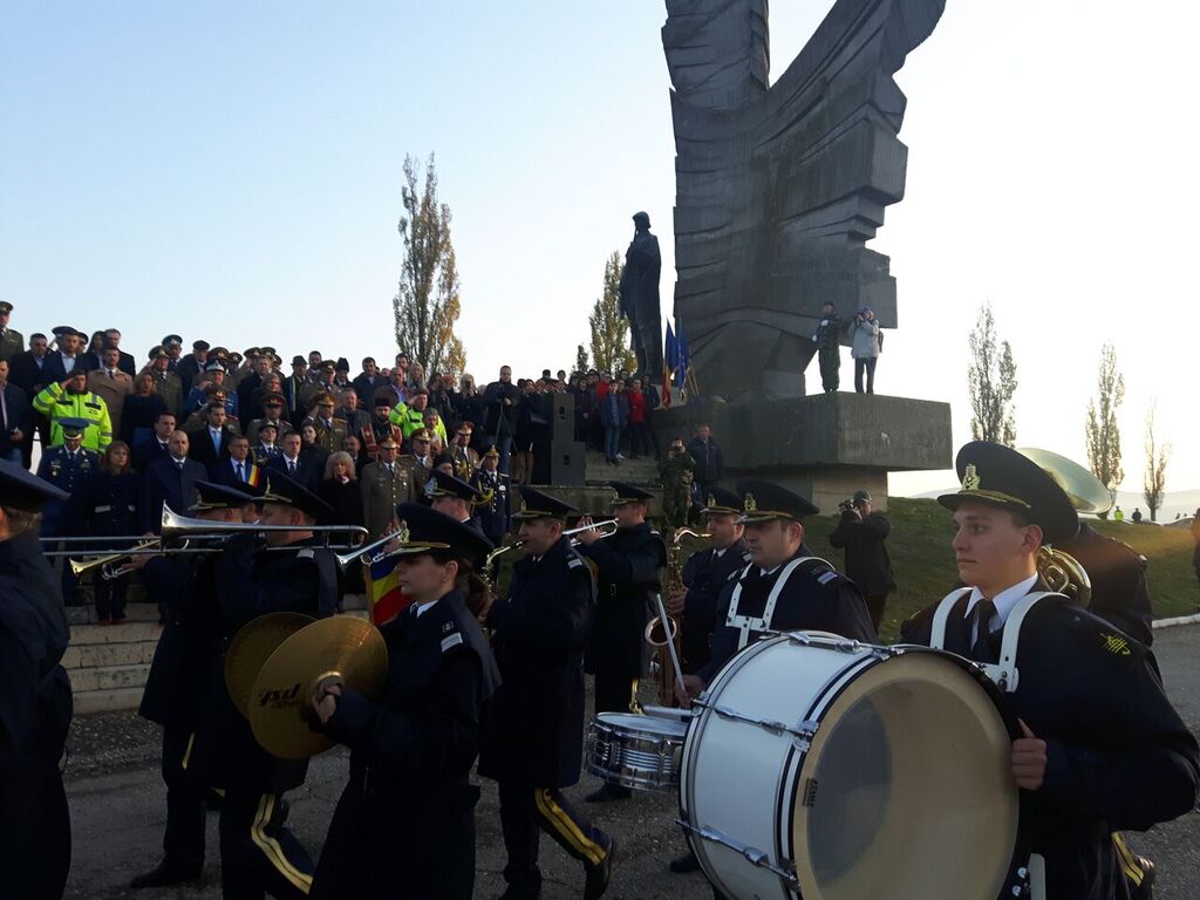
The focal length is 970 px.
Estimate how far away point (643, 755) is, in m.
3.10
